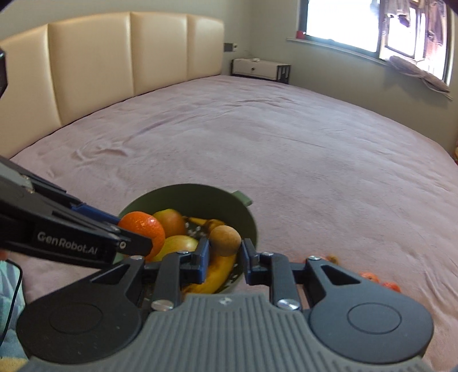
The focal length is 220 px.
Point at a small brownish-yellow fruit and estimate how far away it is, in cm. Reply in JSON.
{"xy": [225, 239], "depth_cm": 14.1}
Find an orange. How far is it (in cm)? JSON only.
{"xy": [140, 222], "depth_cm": 17.8}
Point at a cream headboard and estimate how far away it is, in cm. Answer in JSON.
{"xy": [69, 69], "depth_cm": 66.3}
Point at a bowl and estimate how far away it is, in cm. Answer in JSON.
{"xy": [205, 202], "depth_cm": 34.0}
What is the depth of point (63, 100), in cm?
71.9
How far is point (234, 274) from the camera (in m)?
0.284
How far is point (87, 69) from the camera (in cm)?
74.9
